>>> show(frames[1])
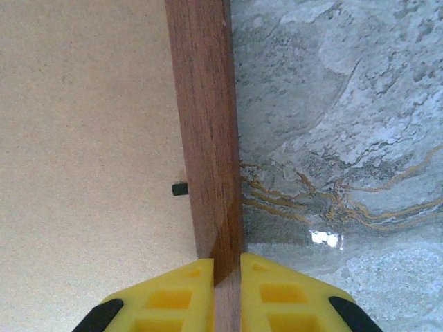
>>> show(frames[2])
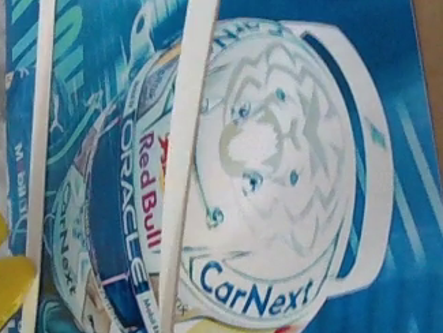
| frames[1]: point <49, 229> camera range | 115 mm |
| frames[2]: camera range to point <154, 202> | 229 mm |
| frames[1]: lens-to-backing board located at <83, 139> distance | 99 mm |
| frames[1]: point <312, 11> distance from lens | 76 mm |
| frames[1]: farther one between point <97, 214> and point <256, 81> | point <97, 214> |
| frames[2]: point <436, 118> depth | 143 mm |
